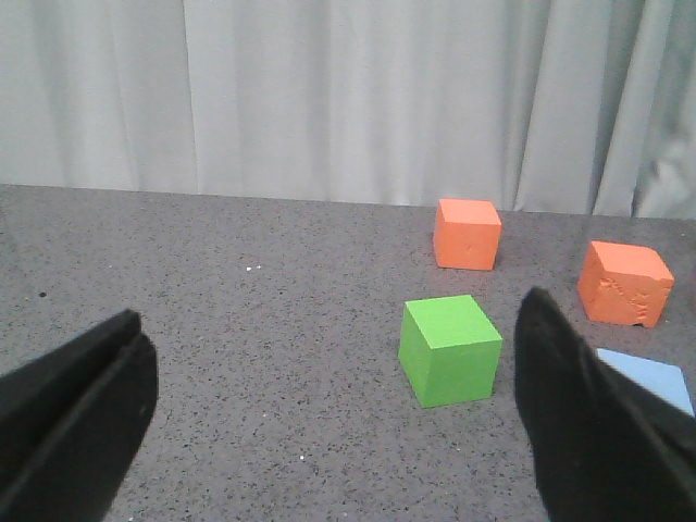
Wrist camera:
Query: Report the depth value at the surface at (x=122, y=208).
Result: 0.709 metres
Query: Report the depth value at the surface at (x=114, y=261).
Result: 0.597 metres
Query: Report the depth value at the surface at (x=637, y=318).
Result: 0.528 metres
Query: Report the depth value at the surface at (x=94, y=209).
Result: 0.703 metres
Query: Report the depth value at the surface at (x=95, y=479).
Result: 0.079 metres
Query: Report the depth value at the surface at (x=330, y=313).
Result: 0.529 metres
